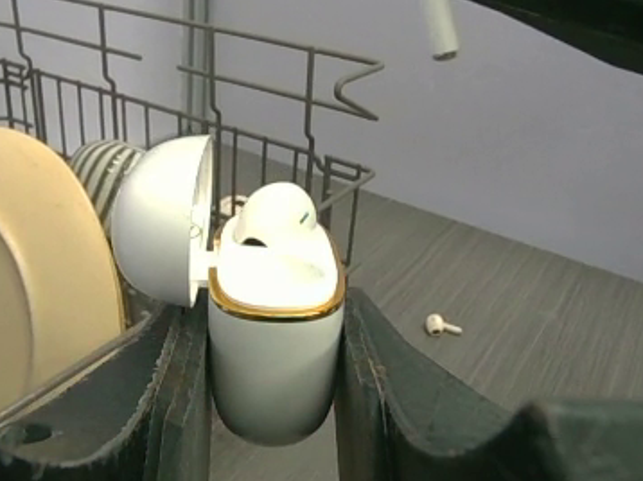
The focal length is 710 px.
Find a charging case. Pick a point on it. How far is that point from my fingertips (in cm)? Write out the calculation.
Where the fingertips would meet: pixel (275, 302), depth ≈ 14.9 cm
Charging case: pixel (279, 293), depth ≈ 11.0 cm
Ahead = object depth - fingertip depth = 11.0 - 14.9 = -3.9 cm
Right of the fingertips ≈ 0.2 cm
Down from the fingertips ≈ -0.6 cm
Total distance = √(ahead² + right² + down²) = √((-3.9)² + 0.2² + (-0.6)²) = 4.0 cm
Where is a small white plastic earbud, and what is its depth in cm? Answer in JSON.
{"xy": [435, 323], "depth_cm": 61.4}
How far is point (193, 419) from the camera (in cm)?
9.5
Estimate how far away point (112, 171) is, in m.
0.54
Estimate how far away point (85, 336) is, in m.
0.33
